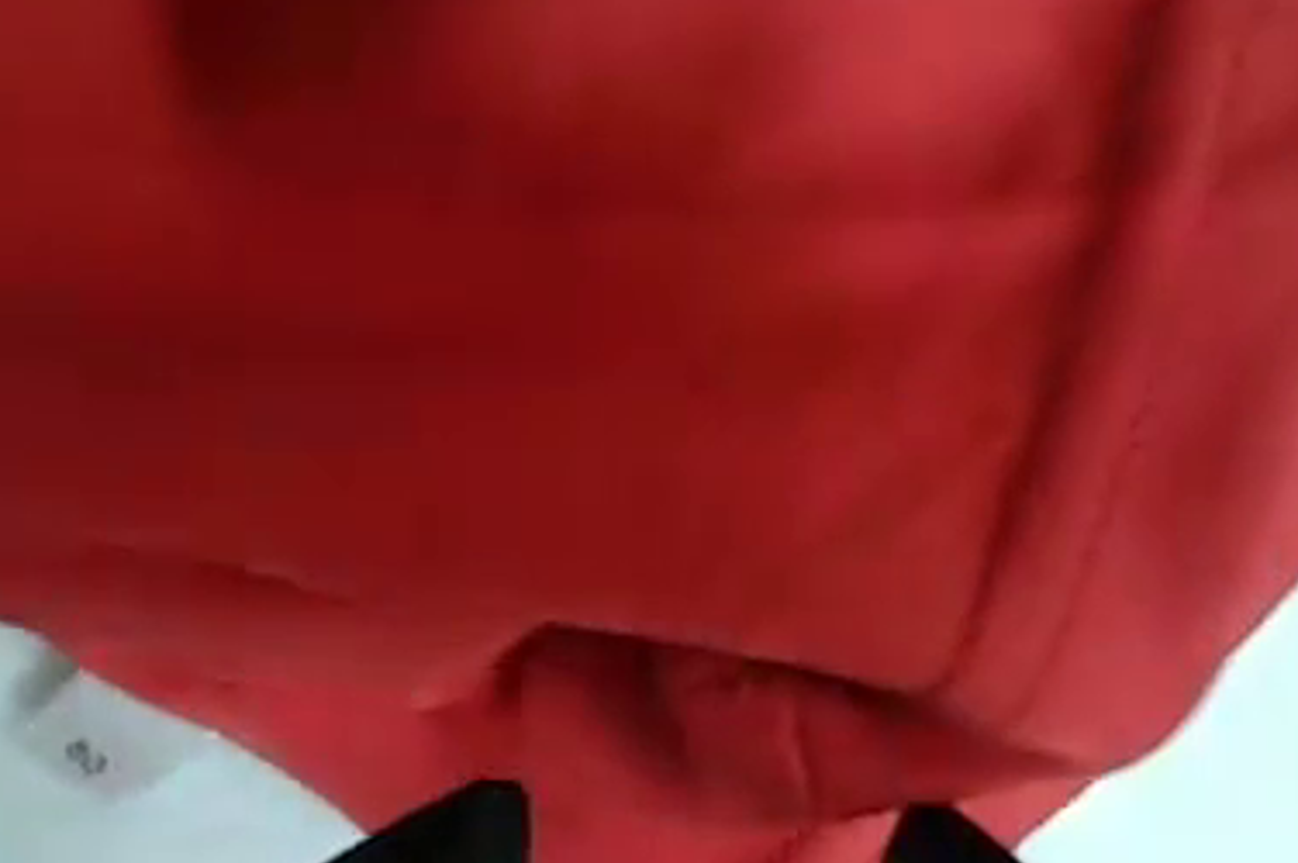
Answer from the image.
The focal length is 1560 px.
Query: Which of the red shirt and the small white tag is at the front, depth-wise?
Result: the red shirt
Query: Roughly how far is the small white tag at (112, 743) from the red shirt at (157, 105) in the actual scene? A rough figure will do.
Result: 7 cm
